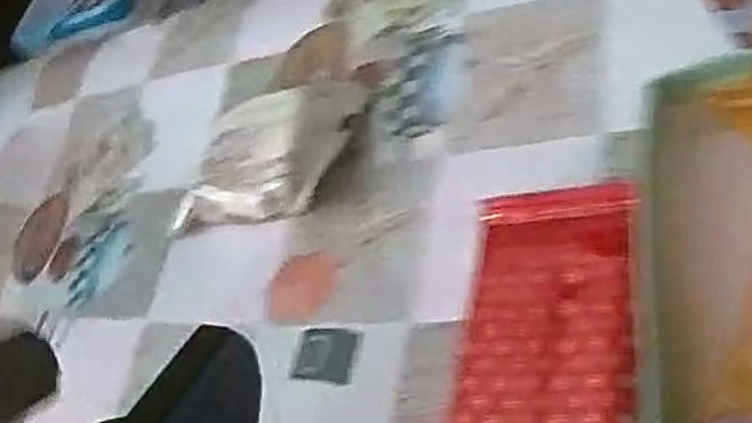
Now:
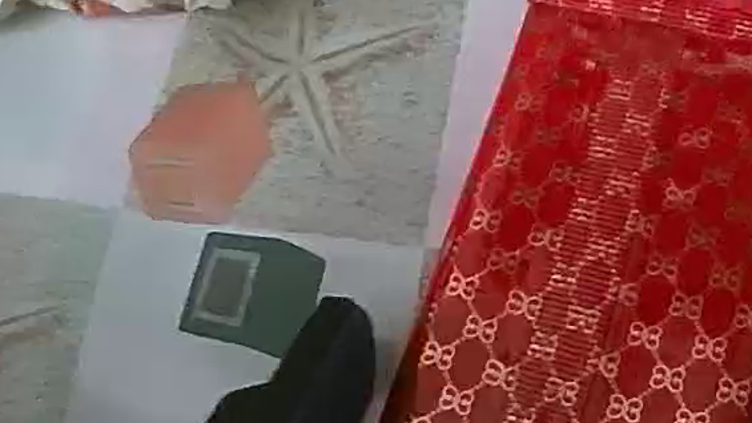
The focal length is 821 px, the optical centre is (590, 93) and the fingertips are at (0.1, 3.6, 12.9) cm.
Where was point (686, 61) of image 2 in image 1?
[551, 233]
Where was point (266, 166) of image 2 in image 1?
[334, 292]
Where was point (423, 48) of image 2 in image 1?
[413, 220]
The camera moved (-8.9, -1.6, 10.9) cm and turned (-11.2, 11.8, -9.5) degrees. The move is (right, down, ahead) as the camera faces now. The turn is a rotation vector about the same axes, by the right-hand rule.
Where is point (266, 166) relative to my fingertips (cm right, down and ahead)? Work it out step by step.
Match in image 1: (334, 292)
Lens distortion: too large to triangulate
Estimated depth ≈ 14.2 cm
Right of the camera ≈ -5.9 cm
Down from the camera ≈ 1.3 cm
Offset = (right, down, depth) - fingertips = (-5.9, 1.3, 14.2) - (0.1, 3.6, 12.9) = (-6.0, -2.3, 1.3) cm
Between the fingers? no
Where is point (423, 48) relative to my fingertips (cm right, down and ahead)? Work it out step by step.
Match in image 1: (413, 220)
Lens distortion: small
With the camera's turn undone = (413, 220) rotated by (11.2, -11.8, 9.5) degrees = (221, 14)
Shift in x = 221 - 423 = -202 px
Pixels from centre = 221 - 590 = -369 px
Depth = (focal length · move right - pixels from centre · move ahead) / shift = (821 · (-8.9) - (-369) · 10.9) / (-202) = (-7306.9 - (-4022.1)) / (-202) = -3284.8 / (-202) = 16.3 cm
Right of the camera = (x - centre x) · depth / focal length = (423 - 590) · 16.3 / 821 = -3.3 cm
Down from the camera = (y - centre y) · depth / focal length = (48 - 93) · 16.3 / 821 = -0.9 cm
Offset = (right, down, depth) - fingertips = (-3.3, -0.9, 16.3) - (0.1, 3.6, 12.9) = (-3.4, -4.5, 3.4) cm
Between the fingers? no
